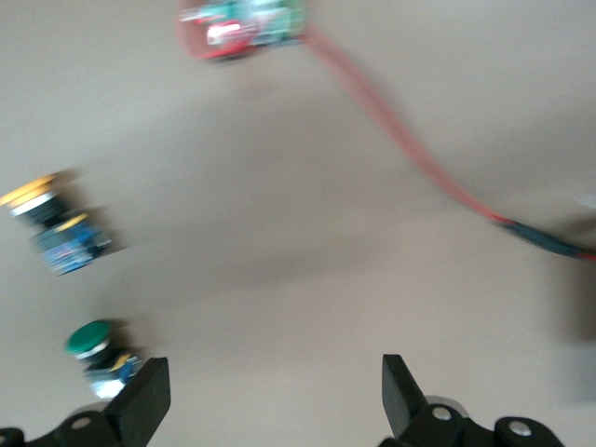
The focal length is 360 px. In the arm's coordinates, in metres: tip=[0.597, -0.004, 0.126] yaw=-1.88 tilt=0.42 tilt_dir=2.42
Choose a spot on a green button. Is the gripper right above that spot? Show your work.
Green button: pixel (94, 332)
Where the gripper would land: (316, 230)
Gap right in the picture ≈ -0.220 m
Gap up in the picture ≈ -0.120 m
Picture right, in the arm's axes = (cos(yaw), sin(yaw)) = (cos(-1.88), sin(-1.88)) = (-0.304, -0.953)
Picture up, in the arm's axes = (-sin(yaw), cos(yaw)) = (0.953, -0.304)
Move = gap right × picture right + gap up × picture up = -0.220 × (-0.304, -0.953) + (-0.120) × (0.953, -0.304) = (-0.047, 0.246) m
Target = tip + move = (0.597, -0.004) + (-0.047, 0.246) = (0.550, 0.242) m
Distance to move = √((-0.047)² + 0.246²) = 0.250 m
Lined up (within 0.02 m)? 0.250 ≥ 0.02, so no
